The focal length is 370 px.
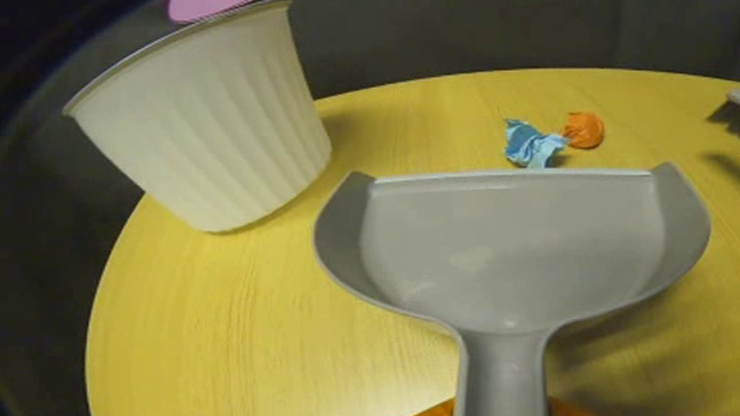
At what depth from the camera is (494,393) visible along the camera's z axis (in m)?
0.104

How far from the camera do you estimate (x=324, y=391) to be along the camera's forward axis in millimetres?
180

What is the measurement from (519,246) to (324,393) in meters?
0.147

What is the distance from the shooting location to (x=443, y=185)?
0.240m

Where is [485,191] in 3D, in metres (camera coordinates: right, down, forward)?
(0.073, -0.013, 0.228)

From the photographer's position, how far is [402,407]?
158mm

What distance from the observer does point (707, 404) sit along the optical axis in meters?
0.093

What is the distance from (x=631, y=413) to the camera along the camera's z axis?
0.110 meters

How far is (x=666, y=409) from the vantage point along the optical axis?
4.02 inches

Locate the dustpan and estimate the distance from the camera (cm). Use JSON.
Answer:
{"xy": [512, 239], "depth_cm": 19.9}

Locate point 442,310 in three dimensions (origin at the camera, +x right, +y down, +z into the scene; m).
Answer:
(0.037, 0.061, 0.182)

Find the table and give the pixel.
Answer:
[238, 365]

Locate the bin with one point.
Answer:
(205,136)

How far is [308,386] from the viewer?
185 millimetres
